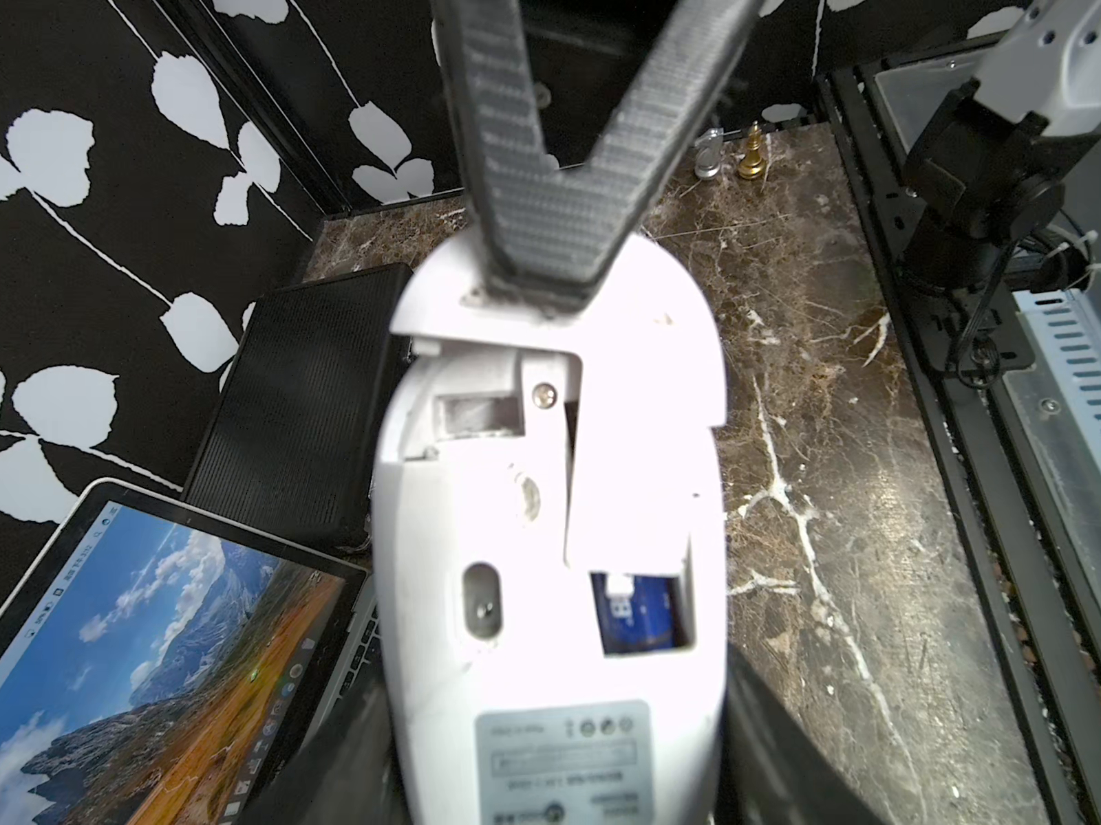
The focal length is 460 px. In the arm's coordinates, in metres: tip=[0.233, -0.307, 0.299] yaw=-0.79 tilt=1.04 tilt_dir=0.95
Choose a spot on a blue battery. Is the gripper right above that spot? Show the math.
Blue battery: pixel (638, 614)
Where the gripper would land: (559, 662)
Gap right in the image ≈ 0.021 m
Gap up in the image ≈ 0.004 m
Image right, in the arm's axes = (cos(yaw), sin(yaw)) = (cos(-0.79), sin(-0.79)) = (0.704, -0.710)
Image up, in the arm's axes = (-sin(yaw), cos(yaw)) = (0.710, 0.704)
Move = gap right × image right + gap up × image up = 0.021 × (0.704, -0.710) + 0.004 × (0.710, 0.704) = (0.018, -0.012) m
Goal = tip + move = (0.233, -0.307) + (0.018, -0.012) = (0.251, -0.319) m
Length of the move = √(0.018² + (-0.012)²) = 0.022 m
Lined up (within 0.02 m)? 0.022 ≥ 0.02, so no
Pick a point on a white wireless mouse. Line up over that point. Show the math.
White wireless mouse: pixel (539, 513)
Where the gripper would land: (559, 662)
Gap right in the image ≈ 0.008 m (as if seen from straight overhead; perspective puts the point's pixel left of the landing spot)
Gap up in the image ≈ 0.017 m
Image right, in the arm's axes = (cos(yaw), sin(yaw)) = (cos(-0.79), sin(-0.79)) = (0.704, -0.710)
Image up, in the arm's axes = (-sin(yaw), cos(yaw)) = (0.710, 0.704)
Move = gap right × image right + gap up × image up = 0.008 × (0.704, -0.710) + 0.017 × (0.710, 0.704) = (0.018, 0.006) m
Goal = tip + move = (0.233, -0.307) + (0.018, 0.006) = (0.251, -0.301) m
Length of the move = √(0.018² + 0.006²) = 0.019 m
Lined up to begin with (within 0.02 m)? 0.019 < 0.02, so yes
